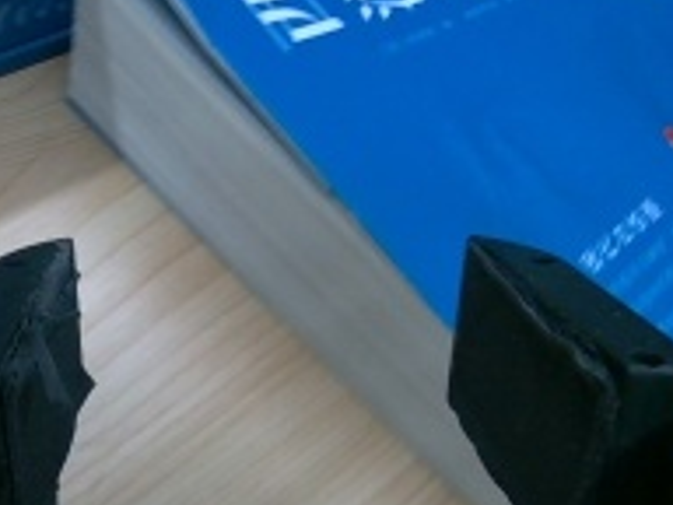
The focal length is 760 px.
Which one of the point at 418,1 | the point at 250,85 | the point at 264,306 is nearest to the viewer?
the point at 250,85

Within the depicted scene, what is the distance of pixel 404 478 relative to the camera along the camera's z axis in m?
0.165

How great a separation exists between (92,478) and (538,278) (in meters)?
0.095

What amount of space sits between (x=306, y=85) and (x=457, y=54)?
47 mm

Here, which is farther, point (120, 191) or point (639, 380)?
point (120, 191)

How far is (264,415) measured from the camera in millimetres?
163

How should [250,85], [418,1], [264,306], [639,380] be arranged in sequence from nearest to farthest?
[639,380] < [250,85] < [264,306] < [418,1]

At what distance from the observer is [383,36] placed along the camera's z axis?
188mm

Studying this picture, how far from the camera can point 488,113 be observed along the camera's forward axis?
7.33 inches

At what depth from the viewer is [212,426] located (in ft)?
0.516

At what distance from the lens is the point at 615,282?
0.170 m

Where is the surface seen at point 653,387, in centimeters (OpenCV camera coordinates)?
(3.0, 1.3, 7.7)

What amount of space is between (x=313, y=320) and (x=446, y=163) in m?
0.044

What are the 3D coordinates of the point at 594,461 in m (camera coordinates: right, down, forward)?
(0.025, 0.021, 0.079)

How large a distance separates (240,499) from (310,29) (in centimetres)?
10.5

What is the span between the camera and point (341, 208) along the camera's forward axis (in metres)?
0.153

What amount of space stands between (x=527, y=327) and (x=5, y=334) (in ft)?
0.190

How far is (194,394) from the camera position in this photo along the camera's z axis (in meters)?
0.160

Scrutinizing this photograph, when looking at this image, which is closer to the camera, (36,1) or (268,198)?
(268,198)

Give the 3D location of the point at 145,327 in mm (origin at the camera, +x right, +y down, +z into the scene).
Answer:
(-43, 17, 166)

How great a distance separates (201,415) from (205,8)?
88mm

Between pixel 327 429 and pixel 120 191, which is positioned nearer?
pixel 327 429

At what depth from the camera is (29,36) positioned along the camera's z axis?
199 millimetres
